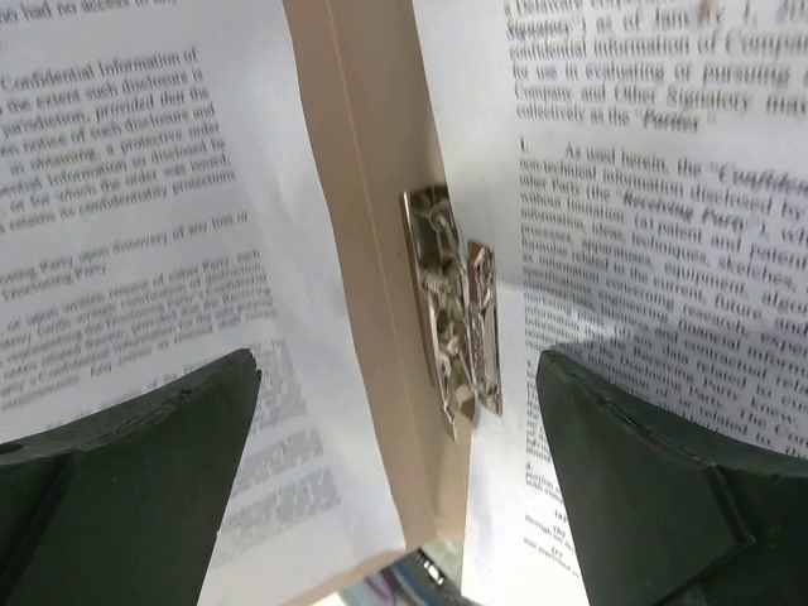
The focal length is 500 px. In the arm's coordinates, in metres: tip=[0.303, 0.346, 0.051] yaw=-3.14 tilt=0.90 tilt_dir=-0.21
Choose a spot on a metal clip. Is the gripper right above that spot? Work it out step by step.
Metal clip: pixel (452, 272)
Spot straight below the gripper: (473, 316)
Gap right in the image ≈ -0.010 m
Gap up in the image ≈ 0.013 m
Image right, in the arm's axes = (cos(yaw), sin(yaw)) = (cos(-3.14), sin(-3.14)) = (-1.000, -0.002)
Image up, in the arm's axes = (-sin(yaw), cos(yaw)) = (0.002, -1.000)
Move = gap right × image right + gap up × image up = -0.010 × (-1.000, -0.002) + 0.013 × (0.002, -1.000) = (0.010, -0.013) m
New position = tip + move = (0.303, 0.346) + (0.010, -0.013) = (0.313, 0.333) m
Length of the move = √(0.010² + (-0.013)²) = 0.016 m
Lined up (within 0.02 m)? 0.016 < 0.02, so yes
